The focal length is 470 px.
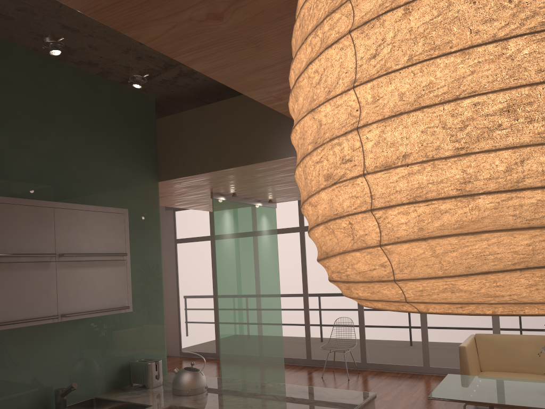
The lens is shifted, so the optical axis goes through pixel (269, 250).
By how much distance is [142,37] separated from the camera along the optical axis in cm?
198

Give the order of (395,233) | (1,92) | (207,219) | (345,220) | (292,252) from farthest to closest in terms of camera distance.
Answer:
(207,219) > (292,252) > (1,92) > (345,220) > (395,233)

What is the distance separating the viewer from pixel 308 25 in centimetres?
39

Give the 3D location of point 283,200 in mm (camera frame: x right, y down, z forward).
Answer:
(186, -621, 5882)

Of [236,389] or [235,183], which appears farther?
[235,183]

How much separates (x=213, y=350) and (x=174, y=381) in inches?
242

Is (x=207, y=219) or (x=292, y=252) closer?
(x=292, y=252)

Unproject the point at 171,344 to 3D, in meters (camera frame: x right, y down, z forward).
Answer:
(-2.11, 2.03, 10.10)

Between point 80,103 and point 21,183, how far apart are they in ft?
2.75

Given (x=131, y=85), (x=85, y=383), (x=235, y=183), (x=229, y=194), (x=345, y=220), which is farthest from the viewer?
(x=229, y=194)

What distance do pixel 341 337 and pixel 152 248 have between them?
4.77 m

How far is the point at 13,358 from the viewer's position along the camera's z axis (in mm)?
3031

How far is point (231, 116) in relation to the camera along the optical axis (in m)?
3.83

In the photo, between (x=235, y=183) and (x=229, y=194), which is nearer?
(x=235, y=183)

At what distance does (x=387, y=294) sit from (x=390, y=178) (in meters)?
0.09

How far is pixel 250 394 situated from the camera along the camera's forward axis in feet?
11.0

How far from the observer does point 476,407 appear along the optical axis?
5.59 m

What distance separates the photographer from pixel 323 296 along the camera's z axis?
822 cm

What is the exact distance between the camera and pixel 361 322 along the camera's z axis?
7.86 m

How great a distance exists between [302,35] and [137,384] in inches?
150

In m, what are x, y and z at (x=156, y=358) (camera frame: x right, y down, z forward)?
(-0.98, 0.94, 4.10)

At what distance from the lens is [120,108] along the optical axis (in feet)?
12.9

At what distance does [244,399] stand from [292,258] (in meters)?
5.42
